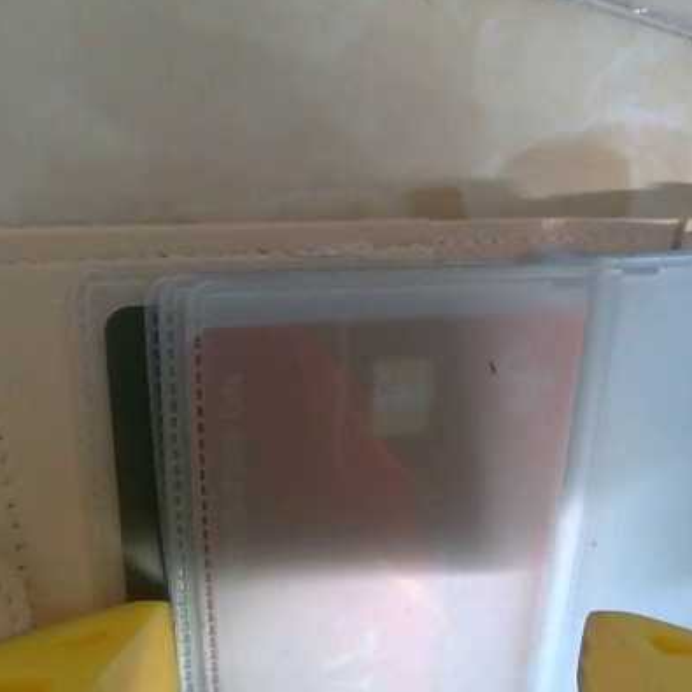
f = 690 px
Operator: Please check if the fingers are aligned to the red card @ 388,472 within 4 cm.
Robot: Yep
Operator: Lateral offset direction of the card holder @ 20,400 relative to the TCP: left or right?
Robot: Left!
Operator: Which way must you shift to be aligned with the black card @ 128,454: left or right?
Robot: Looks like left.
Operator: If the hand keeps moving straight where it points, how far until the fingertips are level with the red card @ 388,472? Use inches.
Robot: It's 0.5 in.
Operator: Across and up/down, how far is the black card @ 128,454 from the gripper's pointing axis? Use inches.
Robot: Go 1.3 in to the left and 1.0 in up.
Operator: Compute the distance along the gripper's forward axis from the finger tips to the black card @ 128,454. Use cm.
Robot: Looks like 0.6 cm.
